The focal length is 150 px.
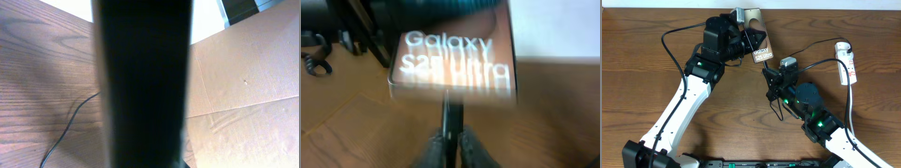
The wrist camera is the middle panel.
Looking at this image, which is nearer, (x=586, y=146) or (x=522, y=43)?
(x=586, y=146)

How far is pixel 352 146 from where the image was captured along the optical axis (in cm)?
51.2

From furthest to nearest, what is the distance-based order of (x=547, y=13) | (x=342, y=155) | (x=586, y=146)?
(x=342, y=155), (x=547, y=13), (x=586, y=146)

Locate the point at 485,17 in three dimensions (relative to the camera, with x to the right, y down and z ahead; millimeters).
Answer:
(25, -45, 104)

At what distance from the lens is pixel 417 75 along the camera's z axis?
0.093m

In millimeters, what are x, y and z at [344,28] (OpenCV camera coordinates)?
(-70, -37, 101)

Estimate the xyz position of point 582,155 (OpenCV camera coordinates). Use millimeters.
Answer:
(240, 132, 272)

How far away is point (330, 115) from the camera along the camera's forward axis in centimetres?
72.7

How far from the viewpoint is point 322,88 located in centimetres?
69.6

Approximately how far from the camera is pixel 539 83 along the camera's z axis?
1.400 feet

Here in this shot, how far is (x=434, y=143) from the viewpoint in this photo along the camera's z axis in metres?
0.074

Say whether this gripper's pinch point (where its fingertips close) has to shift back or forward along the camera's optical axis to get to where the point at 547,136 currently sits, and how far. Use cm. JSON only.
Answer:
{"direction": "forward", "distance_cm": 22.2}

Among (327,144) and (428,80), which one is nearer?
(428,80)

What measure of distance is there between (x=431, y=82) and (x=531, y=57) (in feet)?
1.717

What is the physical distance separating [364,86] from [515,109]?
0.781 meters

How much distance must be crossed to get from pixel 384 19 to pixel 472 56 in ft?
0.191

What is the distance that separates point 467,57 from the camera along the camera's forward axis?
0.313ft

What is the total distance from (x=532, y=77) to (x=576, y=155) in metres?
0.234

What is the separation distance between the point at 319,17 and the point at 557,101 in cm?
44.9

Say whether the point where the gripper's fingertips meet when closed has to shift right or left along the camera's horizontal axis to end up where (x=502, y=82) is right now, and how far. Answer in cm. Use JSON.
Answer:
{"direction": "right", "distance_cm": 3.1}

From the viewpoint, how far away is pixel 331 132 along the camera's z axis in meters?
0.621

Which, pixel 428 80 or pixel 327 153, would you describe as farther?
pixel 327 153

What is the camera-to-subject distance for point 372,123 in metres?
0.563

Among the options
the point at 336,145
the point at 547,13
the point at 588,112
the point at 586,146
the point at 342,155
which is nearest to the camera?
the point at 586,146

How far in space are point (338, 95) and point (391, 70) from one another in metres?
0.833

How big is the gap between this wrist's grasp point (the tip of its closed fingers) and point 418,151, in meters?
0.355

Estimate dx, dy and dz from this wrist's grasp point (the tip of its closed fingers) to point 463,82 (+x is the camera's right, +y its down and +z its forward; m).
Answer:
(0.009, -0.035, -0.005)
